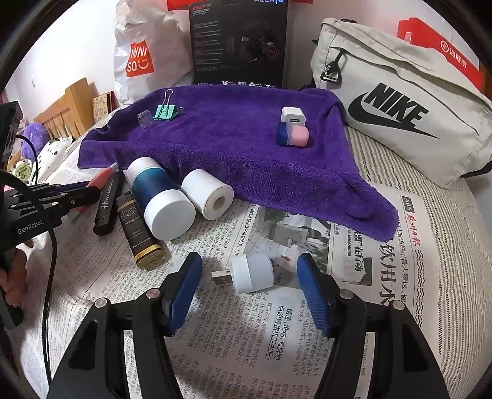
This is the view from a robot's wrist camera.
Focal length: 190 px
* **viewer distance to the white roll:** 12.5cm
* **width of the white roll in scene:** 2.6cm
* **the newspaper observed depth:** 9.0cm
* **the blue-and-white bottle @ [157, 196] vs the green binder clip closest:** the blue-and-white bottle
* **more distant: the white charger or the white USB night light:** the white charger
* **estimated 3D distance, the green binder clip @ [166, 112] to the black case @ [108, 204]:** 18.8cm
